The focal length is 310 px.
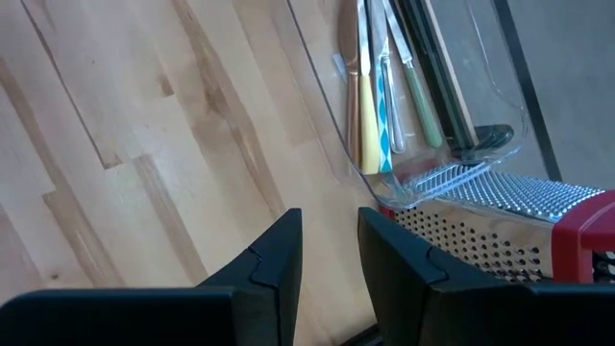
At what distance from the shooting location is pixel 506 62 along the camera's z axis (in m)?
1.441

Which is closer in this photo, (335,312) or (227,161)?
(227,161)

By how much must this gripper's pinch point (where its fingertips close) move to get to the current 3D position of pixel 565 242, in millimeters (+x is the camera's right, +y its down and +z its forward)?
(138, 22, 68)

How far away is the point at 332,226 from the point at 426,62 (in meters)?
0.220

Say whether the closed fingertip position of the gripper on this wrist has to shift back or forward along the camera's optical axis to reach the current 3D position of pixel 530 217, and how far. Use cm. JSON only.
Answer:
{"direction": "forward", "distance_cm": 9.1}

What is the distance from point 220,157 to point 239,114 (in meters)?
0.048

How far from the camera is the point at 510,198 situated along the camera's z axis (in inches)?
9.01

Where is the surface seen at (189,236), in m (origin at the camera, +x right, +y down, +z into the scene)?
(-0.117, 0.066, 0.314)

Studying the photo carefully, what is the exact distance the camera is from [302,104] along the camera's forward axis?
0.340 m

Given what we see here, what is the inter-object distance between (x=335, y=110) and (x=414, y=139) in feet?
0.335

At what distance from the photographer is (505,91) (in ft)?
4.737

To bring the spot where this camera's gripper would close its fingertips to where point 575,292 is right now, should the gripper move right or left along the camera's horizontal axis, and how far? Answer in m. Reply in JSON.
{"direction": "right", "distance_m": 0.020}

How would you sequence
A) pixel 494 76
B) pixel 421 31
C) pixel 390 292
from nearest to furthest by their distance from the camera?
pixel 390 292
pixel 421 31
pixel 494 76

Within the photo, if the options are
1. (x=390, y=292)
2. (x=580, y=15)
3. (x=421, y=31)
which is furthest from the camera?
(x=580, y=15)

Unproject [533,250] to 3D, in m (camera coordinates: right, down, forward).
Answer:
(0.145, 0.050, 0.197)

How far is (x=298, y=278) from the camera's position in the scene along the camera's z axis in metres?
0.090

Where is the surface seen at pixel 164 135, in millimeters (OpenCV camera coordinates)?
(-138, -35, 306)

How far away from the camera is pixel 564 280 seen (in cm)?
17.9

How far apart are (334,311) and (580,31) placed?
1.986 meters

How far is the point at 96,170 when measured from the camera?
292 millimetres

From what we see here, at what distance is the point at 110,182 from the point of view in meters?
0.295

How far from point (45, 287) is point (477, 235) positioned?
1.233 ft

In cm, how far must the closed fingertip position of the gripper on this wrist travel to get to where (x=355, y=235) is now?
25.9

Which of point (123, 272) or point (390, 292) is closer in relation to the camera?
point (390, 292)

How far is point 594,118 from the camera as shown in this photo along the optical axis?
1.583 m

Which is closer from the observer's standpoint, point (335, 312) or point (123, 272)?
point (123, 272)
